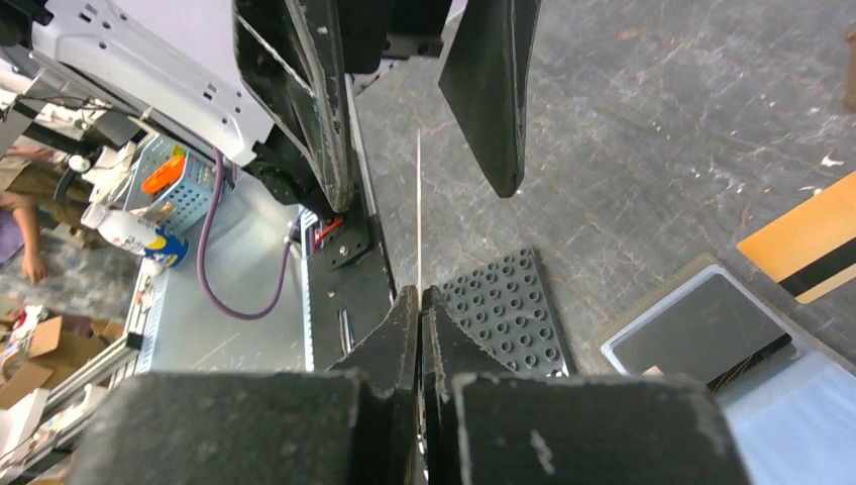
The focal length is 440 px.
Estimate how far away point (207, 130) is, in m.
0.436
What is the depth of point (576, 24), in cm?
49.5
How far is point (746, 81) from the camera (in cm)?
35.0
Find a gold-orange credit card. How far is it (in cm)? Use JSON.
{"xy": [800, 250], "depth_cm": 27.7}
